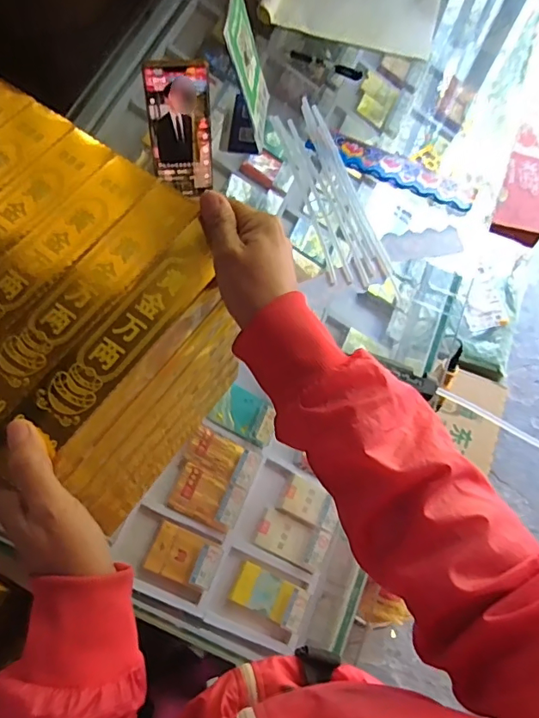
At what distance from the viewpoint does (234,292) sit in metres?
0.339

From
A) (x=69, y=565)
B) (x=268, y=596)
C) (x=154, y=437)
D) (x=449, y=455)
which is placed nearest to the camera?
(x=69, y=565)

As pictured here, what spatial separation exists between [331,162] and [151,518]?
54.5 centimetres

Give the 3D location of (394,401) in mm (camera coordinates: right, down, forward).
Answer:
(78, 28, 320)

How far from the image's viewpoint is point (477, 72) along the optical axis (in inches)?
42.20

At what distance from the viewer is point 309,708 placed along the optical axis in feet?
0.904

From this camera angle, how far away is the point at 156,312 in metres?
0.339

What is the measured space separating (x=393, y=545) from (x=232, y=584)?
406 mm

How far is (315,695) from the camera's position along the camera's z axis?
28.9 centimetres

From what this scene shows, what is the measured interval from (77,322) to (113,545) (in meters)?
0.377

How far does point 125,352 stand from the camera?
324 millimetres

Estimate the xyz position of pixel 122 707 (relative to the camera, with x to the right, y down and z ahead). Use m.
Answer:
(-0.081, 0.192, 0.251)

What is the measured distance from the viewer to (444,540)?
28.9 centimetres

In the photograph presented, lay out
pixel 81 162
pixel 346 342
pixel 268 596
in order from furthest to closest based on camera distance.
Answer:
pixel 346 342 → pixel 268 596 → pixel 81 162

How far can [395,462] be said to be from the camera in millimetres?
298

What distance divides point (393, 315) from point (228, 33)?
46.6cm

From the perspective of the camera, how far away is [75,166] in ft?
1.250

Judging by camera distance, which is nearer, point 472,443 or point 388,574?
point 388,574

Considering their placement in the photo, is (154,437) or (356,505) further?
(154,437)

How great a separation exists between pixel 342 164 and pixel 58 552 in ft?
2.066

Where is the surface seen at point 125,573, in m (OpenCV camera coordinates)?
(-0.091, 0.134, 0.293)

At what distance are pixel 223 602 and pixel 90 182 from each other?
1.725ft

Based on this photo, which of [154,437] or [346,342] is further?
[346,342]
